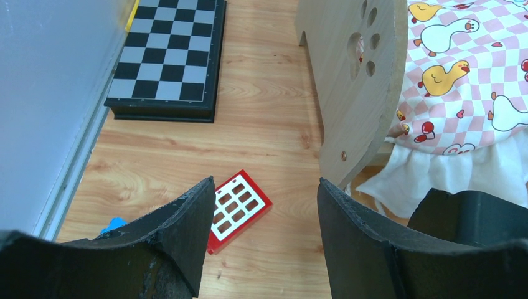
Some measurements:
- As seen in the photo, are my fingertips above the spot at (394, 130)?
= no
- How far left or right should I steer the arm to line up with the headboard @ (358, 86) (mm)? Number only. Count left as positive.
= -94
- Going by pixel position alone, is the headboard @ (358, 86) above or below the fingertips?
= above
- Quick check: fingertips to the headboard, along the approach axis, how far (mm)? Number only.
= 148
